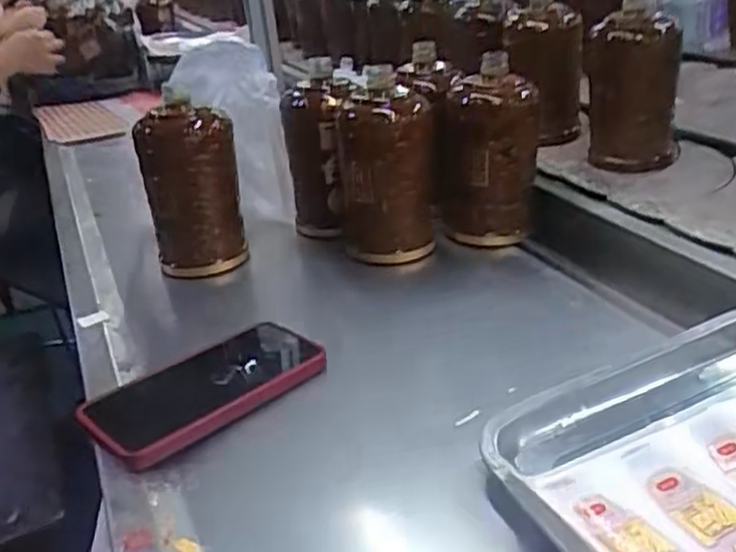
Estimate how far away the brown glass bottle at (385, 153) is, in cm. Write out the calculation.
Endpoints: (384, 64), (386, 264)
Real span ~ 20.0 cm
Span in the image = sqrt((386 - 384)**2 + (264 - 64)**2) = 200 px
Focal length ~ 730 px
Depth = focal length * real span / span in the image = 730 * 20.0 / 200 = 73.0 cm
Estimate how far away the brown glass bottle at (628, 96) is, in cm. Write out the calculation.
Endpoints: (635, 0), (629, 173)
Real span ~ 19.2 cm
Span in the image = sqrt((635 - 629)**2 + (173 - 0)**2) = 173 px
Depth = focal length * real span / span in the image = 730 * 19.2 / 173 = 81.0 cm
